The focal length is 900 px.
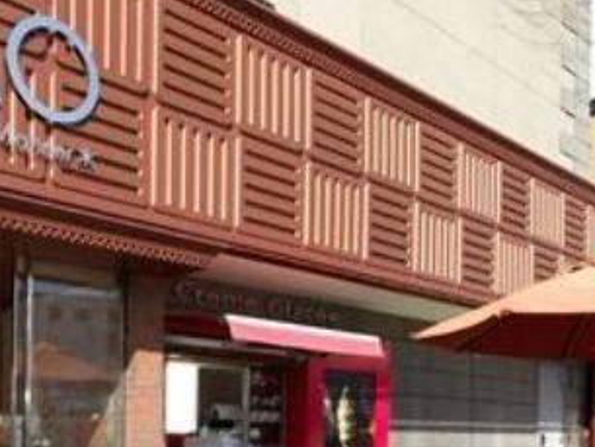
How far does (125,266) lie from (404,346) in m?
5.58

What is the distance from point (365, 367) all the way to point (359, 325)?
944mm

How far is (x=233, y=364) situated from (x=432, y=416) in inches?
159

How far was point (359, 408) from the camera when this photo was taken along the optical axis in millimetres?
10498

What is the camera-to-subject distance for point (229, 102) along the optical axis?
27.1 feet

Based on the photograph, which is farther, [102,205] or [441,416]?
[441,416]

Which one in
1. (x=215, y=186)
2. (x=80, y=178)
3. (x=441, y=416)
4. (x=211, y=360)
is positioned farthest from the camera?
(x=441, y=416)

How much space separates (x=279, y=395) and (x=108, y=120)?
431 centimetres

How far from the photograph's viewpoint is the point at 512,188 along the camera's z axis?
13.0m

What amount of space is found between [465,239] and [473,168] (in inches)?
37.8

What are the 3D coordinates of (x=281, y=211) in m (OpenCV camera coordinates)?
(-0.16, -0.10, 8.74)

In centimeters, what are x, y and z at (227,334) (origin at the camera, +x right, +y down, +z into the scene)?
(-68, 108, 862)

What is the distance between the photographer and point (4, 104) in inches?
246

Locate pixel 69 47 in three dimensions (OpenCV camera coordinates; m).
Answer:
(-1.71, -1.30, 6.77)

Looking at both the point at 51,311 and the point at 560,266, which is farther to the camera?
the point at 560,266

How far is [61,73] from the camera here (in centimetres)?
669

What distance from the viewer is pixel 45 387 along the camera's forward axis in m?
7.14

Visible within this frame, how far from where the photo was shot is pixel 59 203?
21.3 ft

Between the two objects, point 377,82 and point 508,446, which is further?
point 508,446

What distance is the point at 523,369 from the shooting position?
49.2ft

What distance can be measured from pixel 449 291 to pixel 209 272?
12.2 feet

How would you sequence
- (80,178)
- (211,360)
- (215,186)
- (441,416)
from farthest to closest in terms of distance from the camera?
(441,416)
(211,360)
(215,186)
(80,178)

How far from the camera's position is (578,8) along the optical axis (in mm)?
17294
